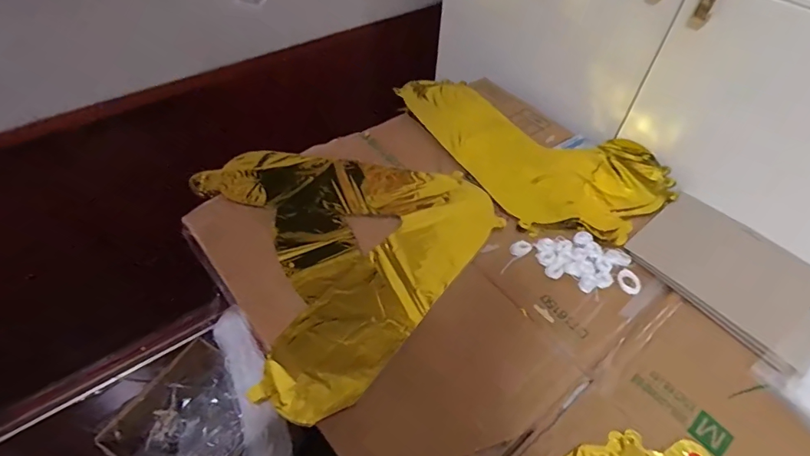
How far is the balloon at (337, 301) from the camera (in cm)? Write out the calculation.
Edges: (194, 192), (488, 194)
True size ≈ 37.9 cm
Size in pixels = √((488 - 194)² + (194 - 192)²) = 294 px
Focal length ≈ 450 px
Distance = focal length · true size / size in pixels = 450 · 37.9 / 294 = 58.0 cm
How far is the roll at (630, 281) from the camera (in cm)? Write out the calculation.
Edges: (618, 272), (638, 292)
True size ≈ 3.4 cm
Size in pixels = √((638 - 618)² + (292 - 272)²) = 28 px
Distance = focal length · true size / size in pixels = 450 · 3.4 / 28 = 54.6 cm
